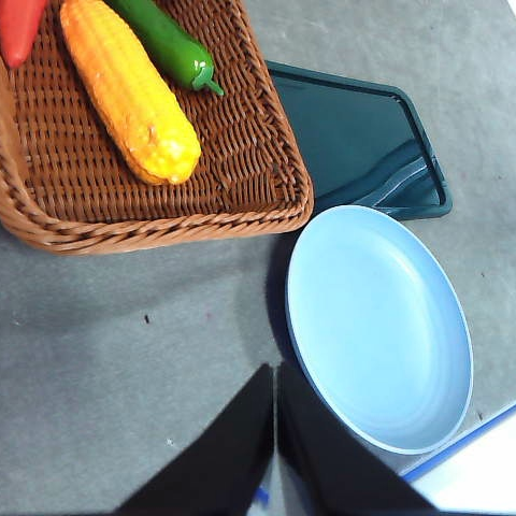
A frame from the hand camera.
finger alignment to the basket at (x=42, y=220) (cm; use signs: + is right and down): (-10.8, -0.9)
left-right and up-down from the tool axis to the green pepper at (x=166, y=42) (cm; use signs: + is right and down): (-7.9, -9.3)
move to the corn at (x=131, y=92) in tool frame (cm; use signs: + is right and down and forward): (-8.7, -6.1, 20.4)
